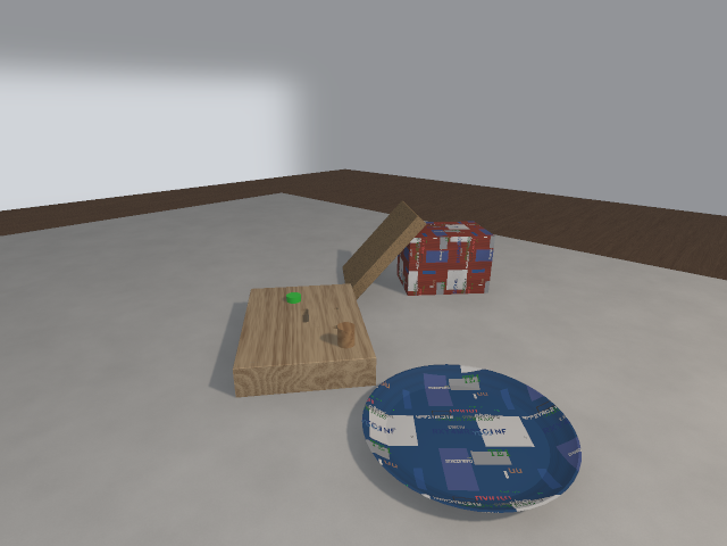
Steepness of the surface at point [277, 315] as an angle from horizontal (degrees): 0
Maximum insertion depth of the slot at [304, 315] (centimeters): 0.7
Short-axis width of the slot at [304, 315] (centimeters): 0.8
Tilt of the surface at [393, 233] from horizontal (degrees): 49
